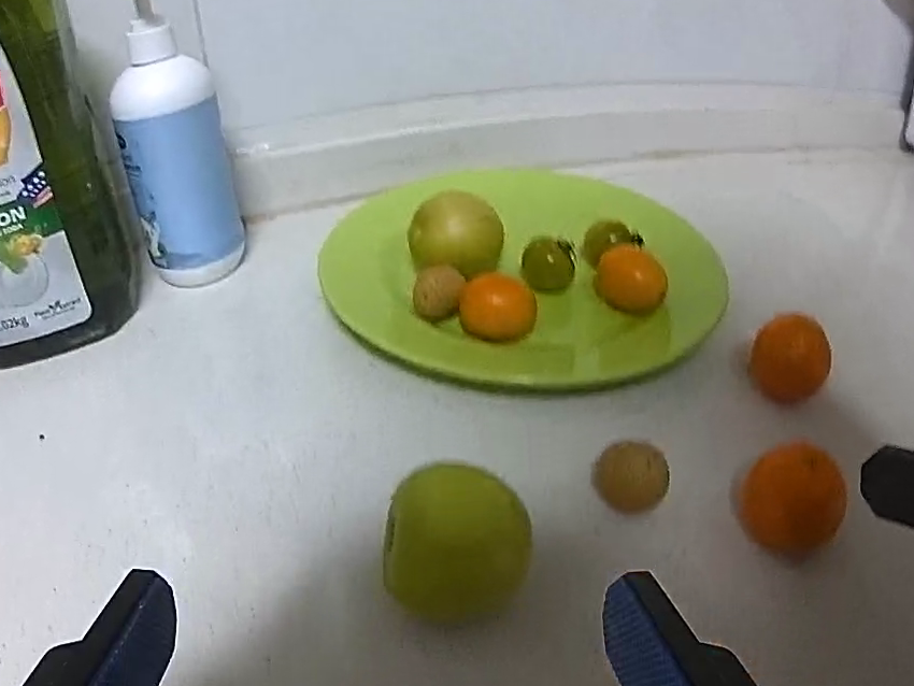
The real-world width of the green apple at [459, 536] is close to 4.4 centimetres.
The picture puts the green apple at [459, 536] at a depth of 18.4 centimetres.
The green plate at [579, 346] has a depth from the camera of 29.7 centimetres.
